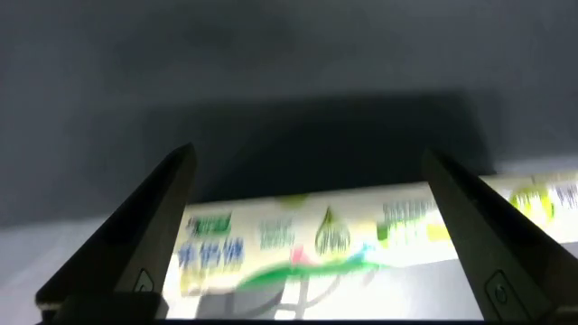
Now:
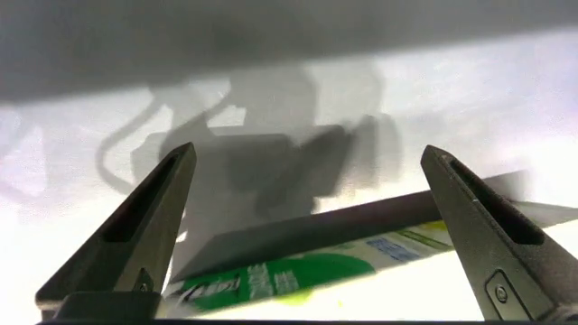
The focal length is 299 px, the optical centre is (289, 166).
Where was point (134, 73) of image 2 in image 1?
hidden
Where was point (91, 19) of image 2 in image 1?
[130, 144]
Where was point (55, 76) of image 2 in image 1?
[94, 192]
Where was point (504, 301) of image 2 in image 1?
on the gripper
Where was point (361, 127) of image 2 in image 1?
hidden
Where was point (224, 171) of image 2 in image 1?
hidden
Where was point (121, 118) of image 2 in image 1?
hidden
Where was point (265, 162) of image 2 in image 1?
hidden
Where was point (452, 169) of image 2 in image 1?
on the gripper
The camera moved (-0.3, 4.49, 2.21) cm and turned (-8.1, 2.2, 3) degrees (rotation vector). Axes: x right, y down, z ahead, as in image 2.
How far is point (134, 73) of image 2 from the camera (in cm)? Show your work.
Same point in image 1: hidden, so can't triangulate
Estimated depth ≈ 16.2 cm
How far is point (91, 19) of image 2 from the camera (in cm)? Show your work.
Same point in image 1: (130, 144)
Lens distortion: small
With the camera's turn undone = (130, 144) rotated by (8.1, -2.2, -3) degrees = (110, 109)
Parallax in y = 109 − 19 = 90 px
Pixels from centre = 109 − 166 = -57 px
Depth = (focal length × move down − pixels from centre × move ahead) ÷ parallax = (299 × 4.49 − (-57) × 2.21) ÷ 90 = (1342.51 − (-125.97)) ÷ 90 = 1468.48 ÷ 90 = 16.3 cm
